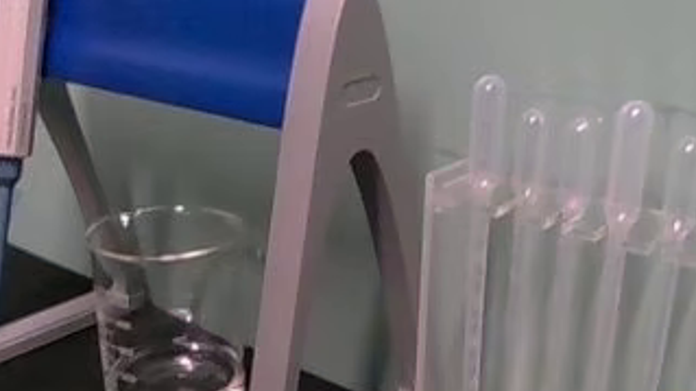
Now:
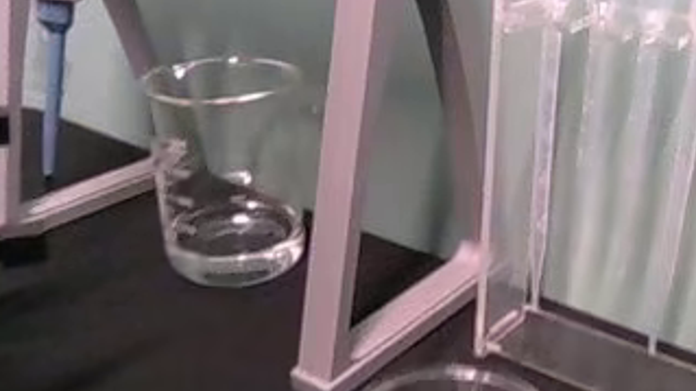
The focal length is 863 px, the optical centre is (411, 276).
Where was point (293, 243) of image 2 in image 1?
[234, 385]
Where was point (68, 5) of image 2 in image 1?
[17, 161]
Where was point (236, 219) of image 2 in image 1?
[177, 361]
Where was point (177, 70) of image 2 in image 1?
[124, 218]
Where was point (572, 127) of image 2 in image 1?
[502, 291]
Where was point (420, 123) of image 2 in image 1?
[359, 274]
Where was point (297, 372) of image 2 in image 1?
out of view
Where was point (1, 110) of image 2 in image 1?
out of view
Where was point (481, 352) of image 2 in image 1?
out of view
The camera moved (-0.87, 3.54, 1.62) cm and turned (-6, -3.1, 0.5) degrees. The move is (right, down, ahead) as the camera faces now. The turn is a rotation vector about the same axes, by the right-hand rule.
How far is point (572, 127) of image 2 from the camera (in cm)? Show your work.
In image 1: (502, 291)
Lens distortion: small
Corrected for the turn = (502, 291) rotated by (6, 3.1, -0.5) degrees = (550, 199)
Parallax in y = 199 - 127 = 72 px
Pixels from centre = 199 - 276 = -77 px
Depth = (focal length × move down - pixels from centre × move ahead) / parallax = (863 × 3.54 - (-77) × 1.62) / 72 = (3055.02 - (-124.74)) / 72 = 3179.76 / 72 = 44.2 cm
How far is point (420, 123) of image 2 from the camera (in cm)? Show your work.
In image 1: (359, 274)
Lens distortion: small
Corrected for the turn = (359, 274) rotated by (6, 3.1, -0.5) degrees = (405, 184)
Parallax in y = 184 - 123 = 61 px
Pixels from centre = 184 - 276 = -92 px
Depth = (focal length × move down - pixels from centre × move ahead) / parallax = (863 × 3.54 - (-92) × 1.62) / 61 = (3055.02 - (-149.04)) / 61 = 3204.06 / 61 = 52.5 cm
